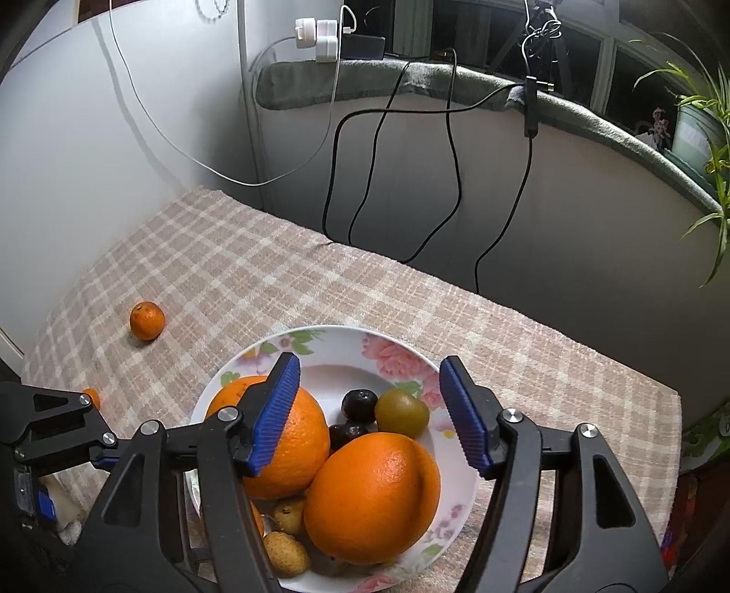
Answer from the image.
> When you look at this photo, can you tell me which of the two, the spot at pixel (140,363) or the spot at pixel (280,166), is positioned farther away from the camera that took it?
The spot at pixel (280,166)
> Give the depth of the spot at pixel (169,330) relative to the camera. Roughly is fine.
Approximately 22 centimetres
> Looking at this photo, would you say the spot at pixel (535,356) is nearer to the camera than the spot at pixel (470,402)? (Y/N)
N
> Estimate the real-world distance between the spot at pixel (304,184) and the spot at pixel (535,356). Roughly is fine.
Approximately 45 centimetres
